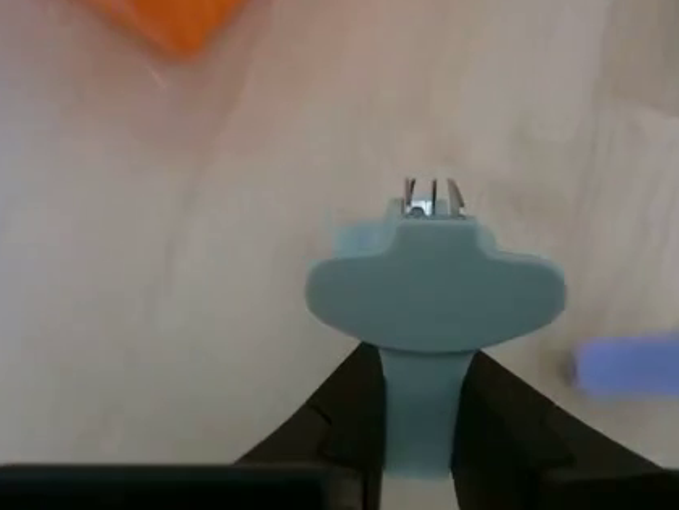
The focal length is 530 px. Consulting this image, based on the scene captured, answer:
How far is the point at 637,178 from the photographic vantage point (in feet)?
0.462

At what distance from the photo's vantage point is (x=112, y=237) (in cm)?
14.1

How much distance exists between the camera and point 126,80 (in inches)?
6.00

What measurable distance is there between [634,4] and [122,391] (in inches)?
7.12

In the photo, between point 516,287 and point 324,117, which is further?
point 324,117

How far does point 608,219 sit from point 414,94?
0.208 feet

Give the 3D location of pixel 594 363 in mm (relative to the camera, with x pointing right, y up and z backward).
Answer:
(59, -25, -118)

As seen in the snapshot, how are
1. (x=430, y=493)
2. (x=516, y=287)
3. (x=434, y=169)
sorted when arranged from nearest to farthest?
(x=516, y=287) < (x=430, y=493) < (x=434, y=169)

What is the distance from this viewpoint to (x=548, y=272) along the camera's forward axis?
76 millimetres

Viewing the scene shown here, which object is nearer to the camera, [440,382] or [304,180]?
[440,382]

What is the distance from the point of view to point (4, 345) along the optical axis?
0.444 ft

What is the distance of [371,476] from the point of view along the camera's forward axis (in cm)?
6.4

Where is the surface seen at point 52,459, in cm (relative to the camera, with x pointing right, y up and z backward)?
(-7.0, -5.0, -12.8)

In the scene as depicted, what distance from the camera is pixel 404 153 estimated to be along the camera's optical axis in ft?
0.474

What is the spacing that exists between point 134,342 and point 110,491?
0.105 m

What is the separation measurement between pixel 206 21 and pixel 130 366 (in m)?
0.094

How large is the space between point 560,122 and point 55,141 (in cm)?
14.1

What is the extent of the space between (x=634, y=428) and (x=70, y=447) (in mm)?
139

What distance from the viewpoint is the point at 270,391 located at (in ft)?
0.428

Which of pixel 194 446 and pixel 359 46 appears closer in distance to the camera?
pixel 194 446

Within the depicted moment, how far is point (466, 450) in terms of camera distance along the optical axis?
8.2cm

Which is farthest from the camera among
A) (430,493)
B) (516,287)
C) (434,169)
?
(434,169)

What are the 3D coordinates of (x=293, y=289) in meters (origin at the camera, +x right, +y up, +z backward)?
(-0.012, -0.009, -0.136)
